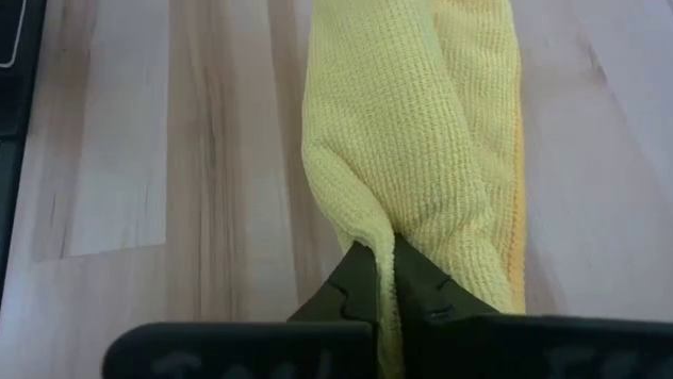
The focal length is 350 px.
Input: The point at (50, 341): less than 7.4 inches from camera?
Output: yep
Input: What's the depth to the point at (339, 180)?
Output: approx. 4.6 inches
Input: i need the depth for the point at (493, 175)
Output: approx. 5.0 inches
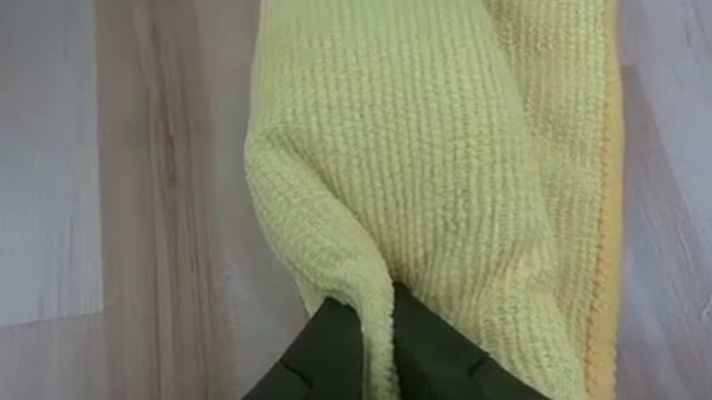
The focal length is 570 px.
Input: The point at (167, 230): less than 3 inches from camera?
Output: nope
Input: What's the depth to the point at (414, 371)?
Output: approx. 2.9 inches
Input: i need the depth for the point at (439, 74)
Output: approx. 4.2 inches
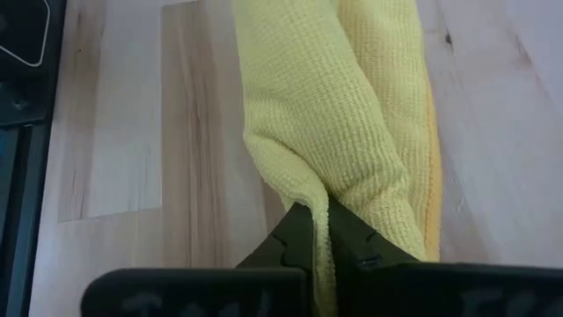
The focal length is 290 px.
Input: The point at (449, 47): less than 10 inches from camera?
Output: yep
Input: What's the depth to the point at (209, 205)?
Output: approx. 4.5 inches
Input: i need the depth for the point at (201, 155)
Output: approx. 4.8 inches
